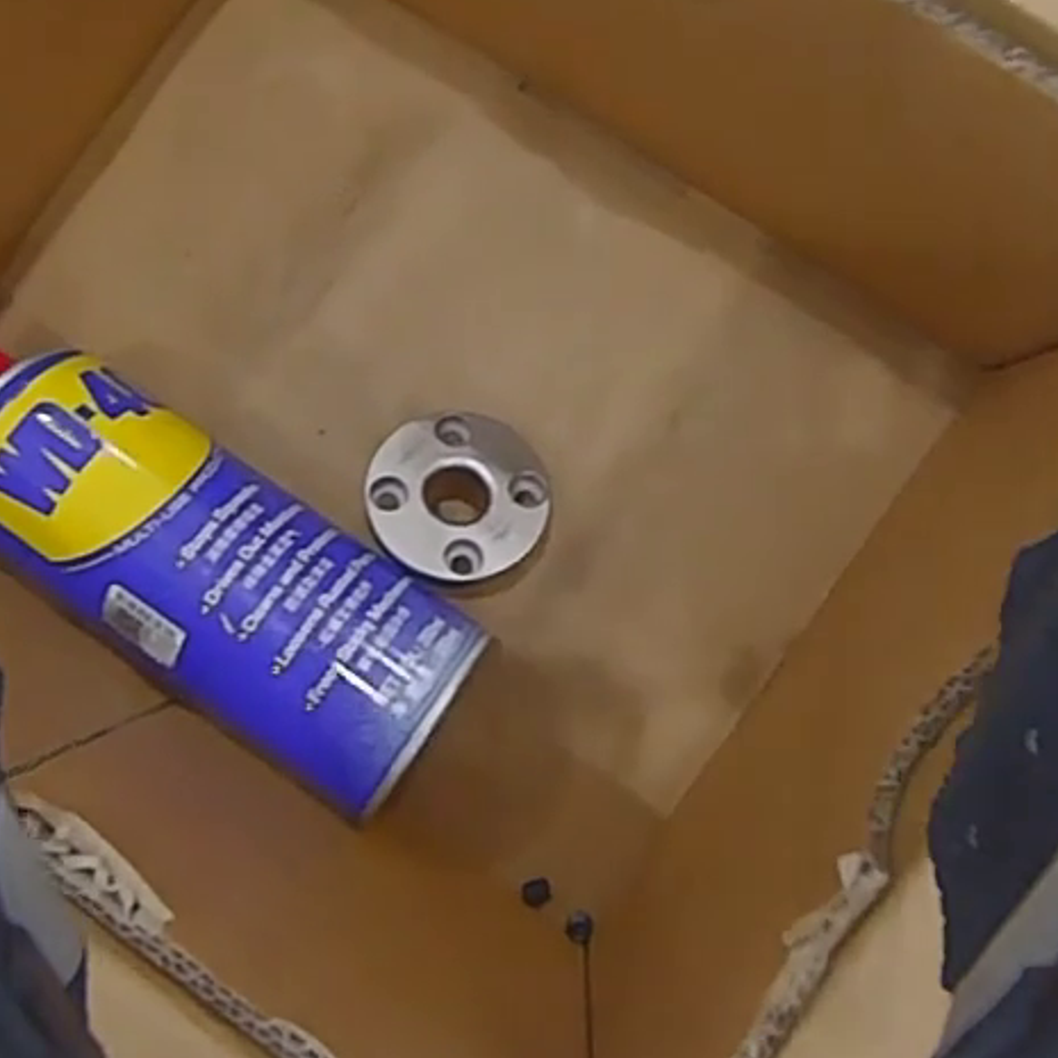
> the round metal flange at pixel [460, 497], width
6 centimeters.
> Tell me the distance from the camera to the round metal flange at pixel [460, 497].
34 centimeters.
